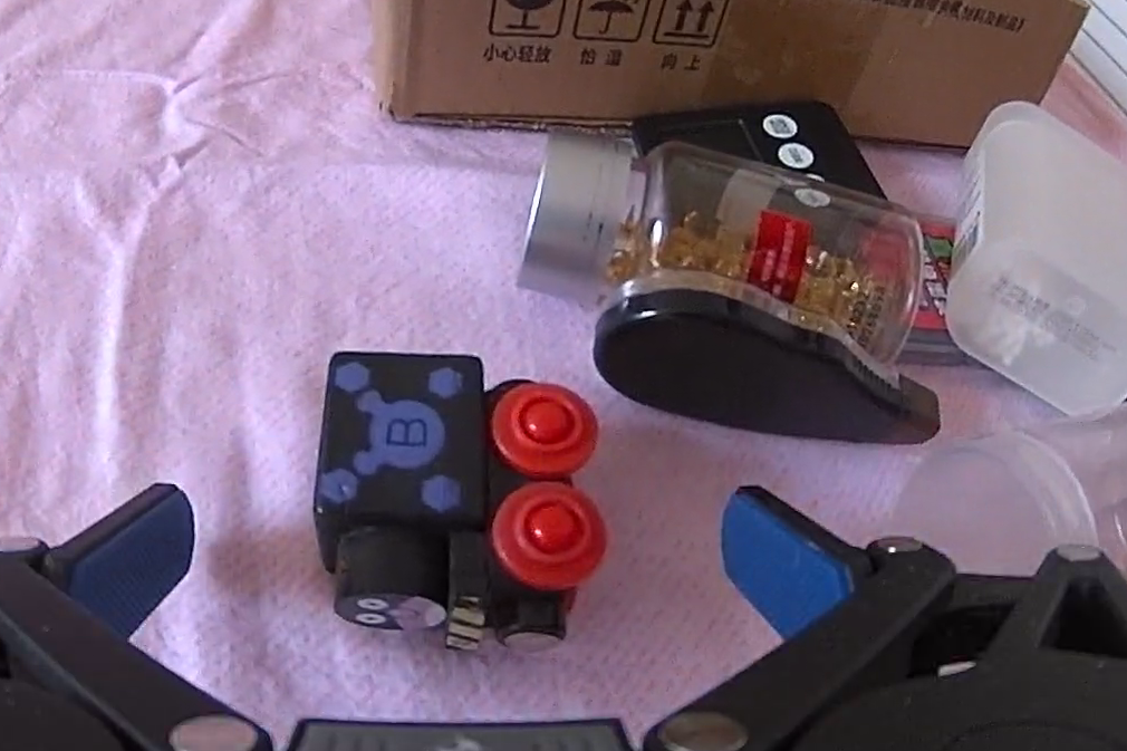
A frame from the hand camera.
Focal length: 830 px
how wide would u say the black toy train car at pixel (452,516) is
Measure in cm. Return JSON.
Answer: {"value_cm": 4.8}
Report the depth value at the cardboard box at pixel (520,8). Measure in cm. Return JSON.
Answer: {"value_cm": 21.5}
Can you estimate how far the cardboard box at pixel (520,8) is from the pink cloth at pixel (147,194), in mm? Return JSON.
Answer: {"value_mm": 113}
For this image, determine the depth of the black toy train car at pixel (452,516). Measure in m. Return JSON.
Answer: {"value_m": 0.137}
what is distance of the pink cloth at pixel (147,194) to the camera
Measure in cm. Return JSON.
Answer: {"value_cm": 21.4}
